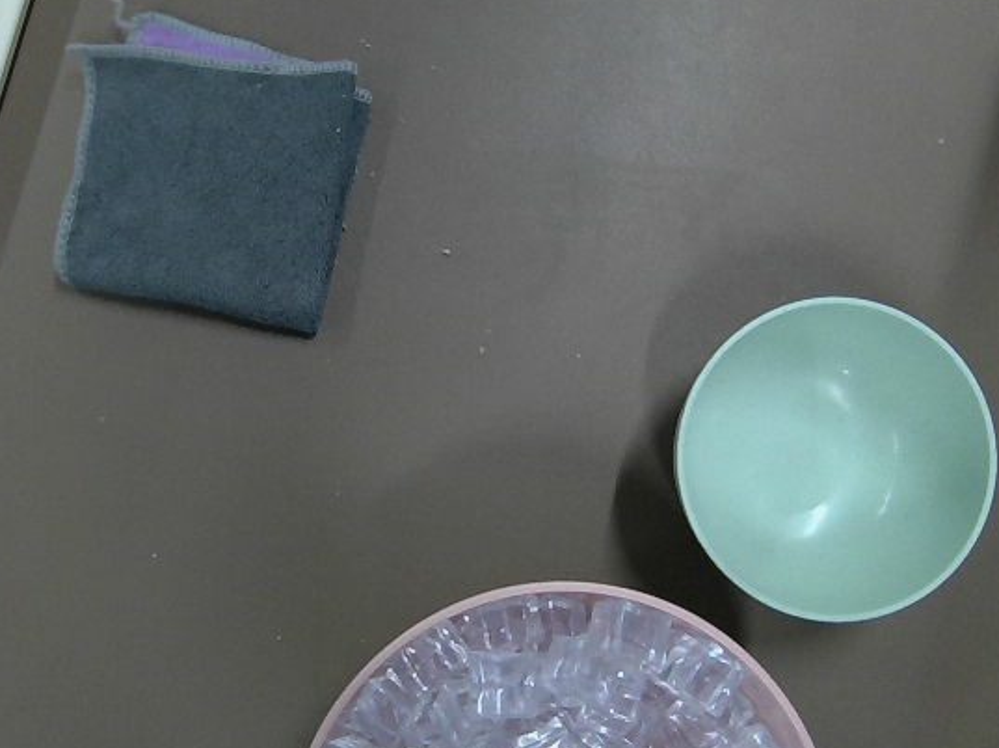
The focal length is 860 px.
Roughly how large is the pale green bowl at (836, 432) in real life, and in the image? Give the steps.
Physical span ≈ 13.4 cm
Edges: (723, 346), (951, 573)
Span in the image = √((951 - 723)² + (573 - 346)²) = 322 px
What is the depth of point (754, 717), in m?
0.32
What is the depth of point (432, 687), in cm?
33.5
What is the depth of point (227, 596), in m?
0.40
